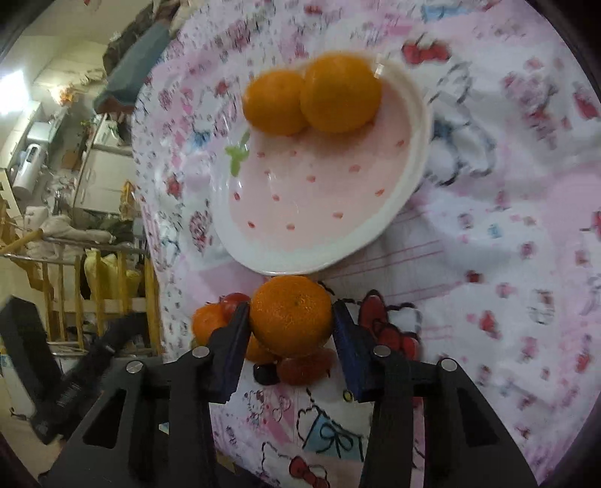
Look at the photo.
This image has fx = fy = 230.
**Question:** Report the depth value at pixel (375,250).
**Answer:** ~133 mm

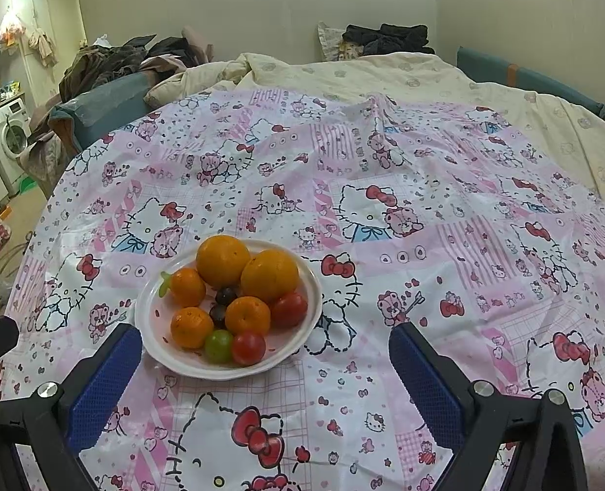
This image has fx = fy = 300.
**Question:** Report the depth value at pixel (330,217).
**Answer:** ~427 mm

